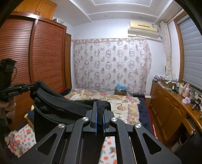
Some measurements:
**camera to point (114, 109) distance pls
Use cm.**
105 cm

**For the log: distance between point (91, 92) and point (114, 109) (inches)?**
27 in

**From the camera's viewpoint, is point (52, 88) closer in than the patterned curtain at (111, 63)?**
yep

